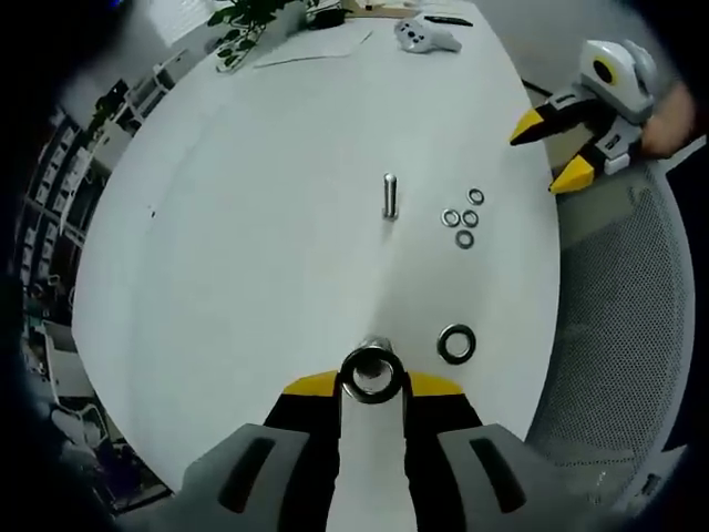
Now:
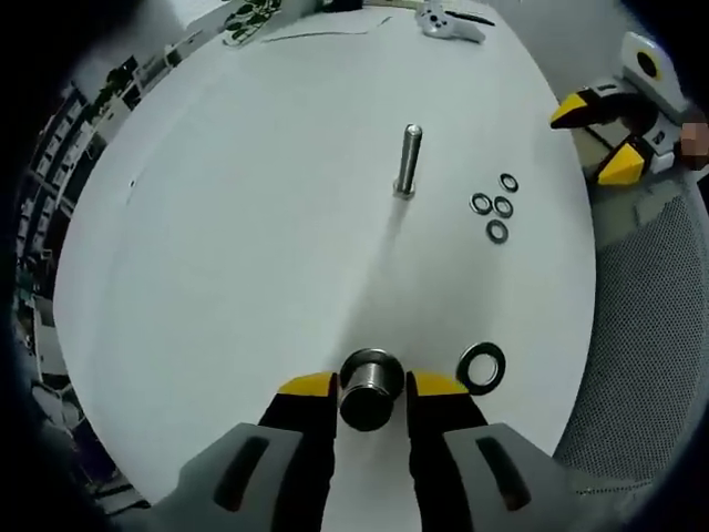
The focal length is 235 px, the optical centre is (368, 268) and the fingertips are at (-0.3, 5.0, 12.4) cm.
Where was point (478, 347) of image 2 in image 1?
[454, 330]
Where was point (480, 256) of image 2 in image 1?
[452, 263]
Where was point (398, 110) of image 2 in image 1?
[381, 139]
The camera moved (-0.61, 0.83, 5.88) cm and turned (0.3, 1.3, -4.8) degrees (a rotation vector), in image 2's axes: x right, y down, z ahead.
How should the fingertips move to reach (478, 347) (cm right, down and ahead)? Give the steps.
Match in image 1: (454, 330)
Lens distortion: too large to triangulate
Depth ~ 13.5 cm
Right of the camera ~ 7.2 cm
Down from the camera ~ 5.2 cm
Offset = (right, down, depth) - fingertips = (7.2, 5.2, 13.5) - (-0.3, 5.0, 12.4) = (7.5, 0.2, 1.1) cm
Would the fingertips close on that exact spot? no
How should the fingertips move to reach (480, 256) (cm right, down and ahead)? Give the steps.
Match in image 1: (452, 263)
Lens distortion: too large to triangulate
Depth ~ 15.1 cm
Right of the camera ~ 7.8 cm
Down from the camera ~ -0.9 cm
Offset = (right, down, depth) - fingertips = (7.8, -0.9, 15.1) - (-0.3, 5.0, 12.4) = (8.1, -5.9, 2.7) cm
Would the fingertips close on that exact spot? no
